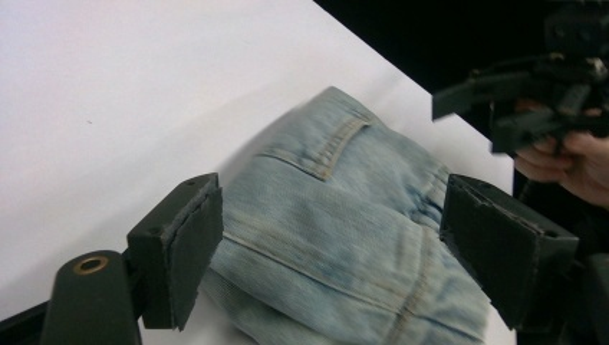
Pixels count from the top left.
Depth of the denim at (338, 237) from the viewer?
Approximately 153 millimeters

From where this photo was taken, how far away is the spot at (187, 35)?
Approximately 285 millimeters

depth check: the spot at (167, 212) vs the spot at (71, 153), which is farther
The spot at (71, 153)

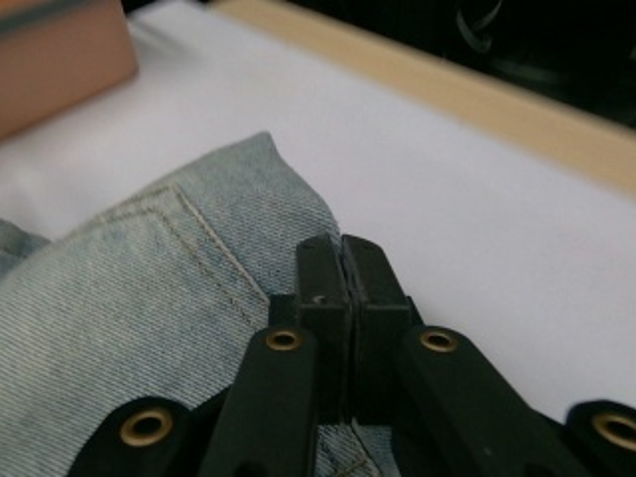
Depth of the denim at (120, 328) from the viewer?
Approximately 132 millimeters

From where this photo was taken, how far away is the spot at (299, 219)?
Approximately 150 millimeters

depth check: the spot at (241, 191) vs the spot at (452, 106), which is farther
The spot at (452, 106)

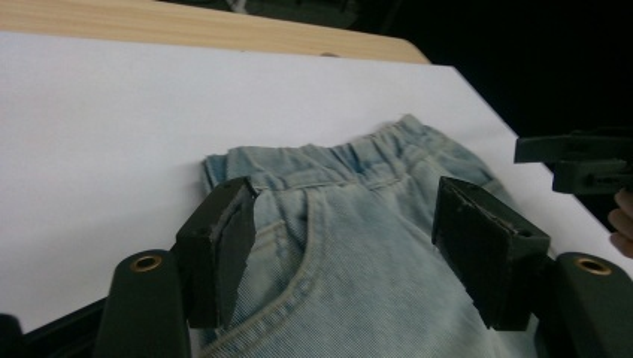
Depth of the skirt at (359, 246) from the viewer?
Approximately 177 millimeters

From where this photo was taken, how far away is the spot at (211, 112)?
Approximately 234 millimeters

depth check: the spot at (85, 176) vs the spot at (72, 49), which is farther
The spot at (72, 49)

